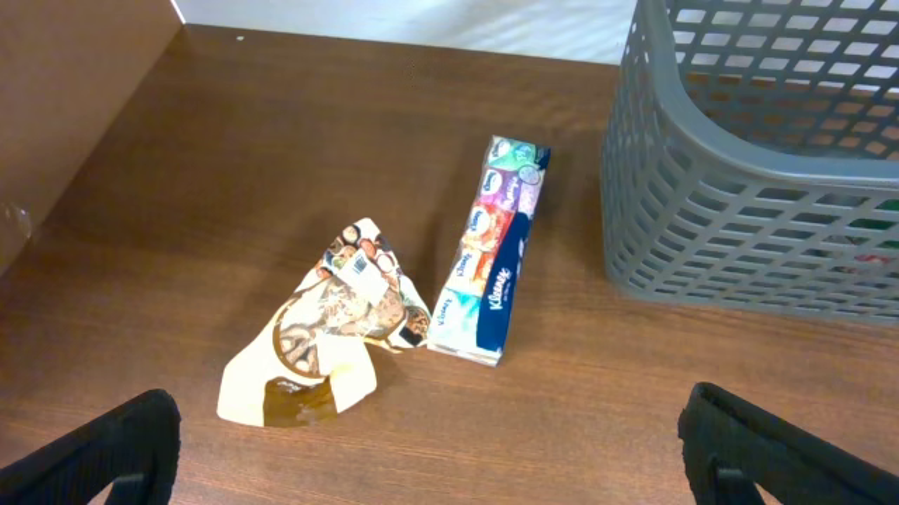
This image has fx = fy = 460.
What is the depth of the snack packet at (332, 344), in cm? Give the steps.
Physical size ≈ 19.3 cm
Opposite edges: (263, 425), (399, 267)
Apparent size = √((399 − 263)² + (425 − 267)²) = 208 px
Distance from the camera = focal length × physical size / apparent size = 460 × 19.3 / 208 = 42.7 cm
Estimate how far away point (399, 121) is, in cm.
63.8
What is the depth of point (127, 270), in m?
0.527
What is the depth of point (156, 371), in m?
0.469
